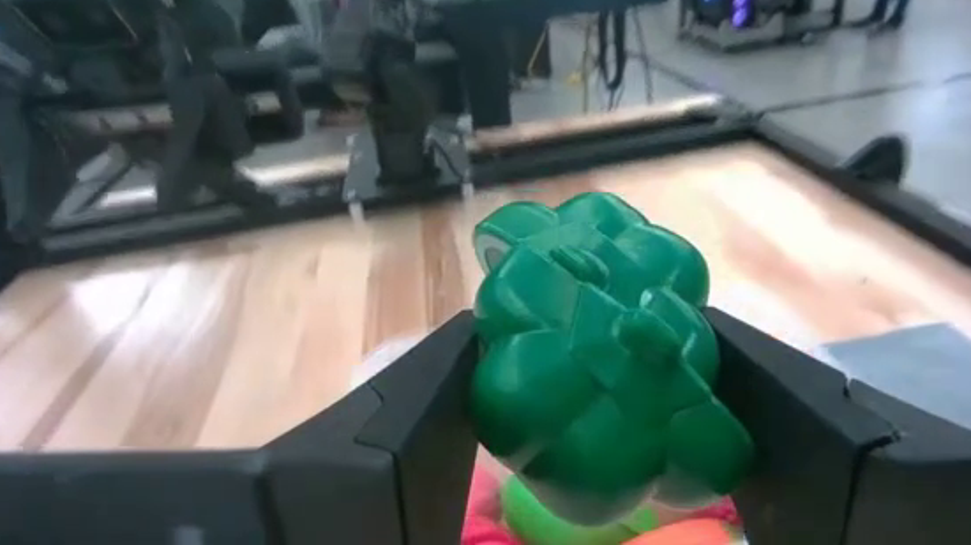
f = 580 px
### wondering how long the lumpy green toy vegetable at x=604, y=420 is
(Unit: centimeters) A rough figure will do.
About 5 cm.

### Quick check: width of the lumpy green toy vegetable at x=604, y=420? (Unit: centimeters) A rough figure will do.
My estimate is 4 cm.

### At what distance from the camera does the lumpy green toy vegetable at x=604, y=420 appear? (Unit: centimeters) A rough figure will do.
Its depth is about 8 cm.

